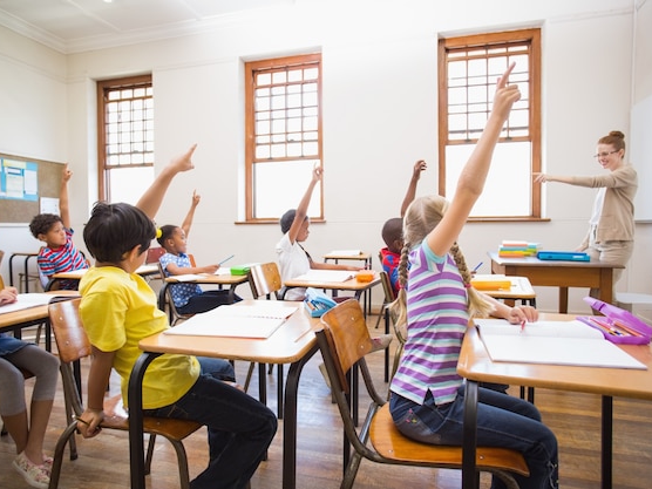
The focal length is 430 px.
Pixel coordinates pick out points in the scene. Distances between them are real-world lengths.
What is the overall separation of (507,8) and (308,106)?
2.30 meters

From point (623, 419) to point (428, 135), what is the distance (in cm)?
323

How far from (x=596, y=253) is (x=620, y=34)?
2.33 meters

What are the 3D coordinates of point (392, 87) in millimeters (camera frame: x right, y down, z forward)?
(725, -1723, 4708)

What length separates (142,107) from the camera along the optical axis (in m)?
5.81

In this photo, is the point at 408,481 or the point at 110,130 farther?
the point at 110,130

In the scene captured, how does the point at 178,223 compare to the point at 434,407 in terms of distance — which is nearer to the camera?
the point at 434,407

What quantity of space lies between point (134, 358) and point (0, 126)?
17.8 ft

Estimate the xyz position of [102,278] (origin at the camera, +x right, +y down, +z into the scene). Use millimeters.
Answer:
(-608, 92, 1156)

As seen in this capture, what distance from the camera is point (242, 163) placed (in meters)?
5.29

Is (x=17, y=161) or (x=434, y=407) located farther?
(x=17, y=161)

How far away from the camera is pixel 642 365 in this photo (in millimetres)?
906

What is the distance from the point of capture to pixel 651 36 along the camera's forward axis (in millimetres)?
3810

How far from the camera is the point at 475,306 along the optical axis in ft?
4.09

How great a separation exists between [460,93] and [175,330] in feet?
14.2

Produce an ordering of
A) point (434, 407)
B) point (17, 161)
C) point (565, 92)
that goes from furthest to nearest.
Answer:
point (17, 161), point (565, 92), point (434, 407)

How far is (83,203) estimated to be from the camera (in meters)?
5.89

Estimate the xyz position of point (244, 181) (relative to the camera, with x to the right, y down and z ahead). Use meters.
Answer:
(-1.02, -0.79, 5.34)

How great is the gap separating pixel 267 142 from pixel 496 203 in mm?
2765

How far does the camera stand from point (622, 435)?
1985mm

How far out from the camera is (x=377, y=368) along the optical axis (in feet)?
9.67

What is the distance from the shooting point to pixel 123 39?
5.63 meters

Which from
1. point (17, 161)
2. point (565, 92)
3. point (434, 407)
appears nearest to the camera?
point (434, 407)
